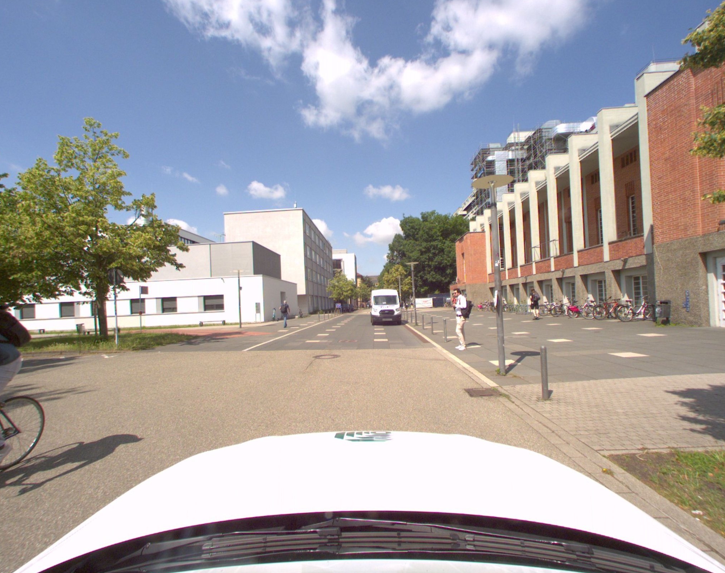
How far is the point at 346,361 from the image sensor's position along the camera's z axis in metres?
8.80

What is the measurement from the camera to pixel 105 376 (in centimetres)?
782

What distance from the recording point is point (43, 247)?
37.7ft

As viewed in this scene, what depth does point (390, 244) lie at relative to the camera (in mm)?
78489

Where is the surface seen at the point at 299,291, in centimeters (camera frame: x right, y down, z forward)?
(-955, 79, 5194)

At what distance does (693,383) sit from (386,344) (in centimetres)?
813

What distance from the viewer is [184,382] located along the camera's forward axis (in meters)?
6.86

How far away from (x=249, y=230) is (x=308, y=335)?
40.4 meters

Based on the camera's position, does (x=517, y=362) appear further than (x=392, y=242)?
No

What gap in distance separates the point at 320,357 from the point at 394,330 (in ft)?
27.8

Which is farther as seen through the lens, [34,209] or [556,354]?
[34,209]

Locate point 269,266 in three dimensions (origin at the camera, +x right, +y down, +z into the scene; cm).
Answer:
(-1095, -225, 4042)

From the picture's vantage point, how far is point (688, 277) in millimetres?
12222

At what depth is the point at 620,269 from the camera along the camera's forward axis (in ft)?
63.2

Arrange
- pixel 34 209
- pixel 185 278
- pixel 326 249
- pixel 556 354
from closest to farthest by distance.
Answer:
pixel 556 354, pixel 34 209, pixel 185 278, pixel 326 249

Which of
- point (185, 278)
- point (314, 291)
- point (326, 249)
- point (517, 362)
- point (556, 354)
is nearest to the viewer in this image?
point (517, 362)

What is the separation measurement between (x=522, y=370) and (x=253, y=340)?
1106 cm

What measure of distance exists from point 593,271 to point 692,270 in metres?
9.17

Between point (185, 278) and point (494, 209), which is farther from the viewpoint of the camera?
point (185, 278)

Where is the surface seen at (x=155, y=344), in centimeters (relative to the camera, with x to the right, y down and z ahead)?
(-814, 227, 1340)

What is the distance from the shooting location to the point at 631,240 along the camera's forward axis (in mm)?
17848

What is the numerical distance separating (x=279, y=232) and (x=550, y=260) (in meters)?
38.0

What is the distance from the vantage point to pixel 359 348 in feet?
37.4
